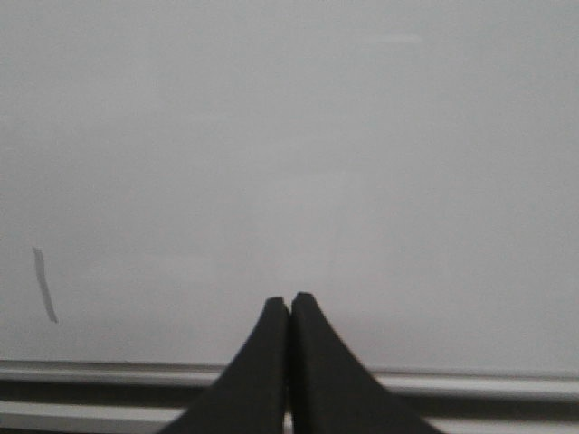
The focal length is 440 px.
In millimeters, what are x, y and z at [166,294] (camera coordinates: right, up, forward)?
(-95, -65, 334)

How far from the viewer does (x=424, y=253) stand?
0.290m

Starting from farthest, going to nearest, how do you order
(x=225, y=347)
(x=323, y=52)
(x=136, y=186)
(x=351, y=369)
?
(x=225, y=347)
(x=136, y=186)
(x=323, y=52)
(x=351, y=369)

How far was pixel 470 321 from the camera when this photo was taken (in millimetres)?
300

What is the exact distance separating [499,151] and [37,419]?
17.25 inches

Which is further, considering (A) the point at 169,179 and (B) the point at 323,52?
(A) the point at 169,179

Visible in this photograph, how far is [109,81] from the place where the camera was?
28.7 cm

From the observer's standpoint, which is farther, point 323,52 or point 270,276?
point 270,276

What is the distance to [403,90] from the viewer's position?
0.263 metres

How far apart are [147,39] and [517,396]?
344 mm

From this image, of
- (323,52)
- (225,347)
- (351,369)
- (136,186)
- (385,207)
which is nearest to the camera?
(351,369)

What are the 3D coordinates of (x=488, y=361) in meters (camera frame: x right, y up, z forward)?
(0.135, -0.106, 0.308)

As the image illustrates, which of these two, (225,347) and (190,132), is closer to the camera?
(190,132)

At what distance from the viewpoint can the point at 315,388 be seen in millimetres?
73

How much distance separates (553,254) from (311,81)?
18.3cm

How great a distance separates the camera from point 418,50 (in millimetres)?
255

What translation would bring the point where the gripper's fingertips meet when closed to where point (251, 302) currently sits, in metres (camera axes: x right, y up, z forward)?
(-0.031, -0.038, 0.208)

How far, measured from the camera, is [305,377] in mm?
79

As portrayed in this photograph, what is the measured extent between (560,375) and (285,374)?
0.976 feet

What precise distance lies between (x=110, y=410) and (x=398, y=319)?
262mm

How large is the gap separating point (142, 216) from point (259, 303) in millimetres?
104

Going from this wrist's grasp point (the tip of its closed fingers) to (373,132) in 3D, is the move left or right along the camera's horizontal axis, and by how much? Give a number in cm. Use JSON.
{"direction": "right", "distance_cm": 4.8}

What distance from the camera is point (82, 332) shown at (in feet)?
1.180

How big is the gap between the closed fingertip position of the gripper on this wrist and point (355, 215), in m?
0.179

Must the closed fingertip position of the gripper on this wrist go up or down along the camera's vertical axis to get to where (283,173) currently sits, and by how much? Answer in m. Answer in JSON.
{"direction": "up", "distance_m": 0.054}

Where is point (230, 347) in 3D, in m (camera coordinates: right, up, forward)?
(-0.048, -0.108, 0.341)

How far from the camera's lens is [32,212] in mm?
329
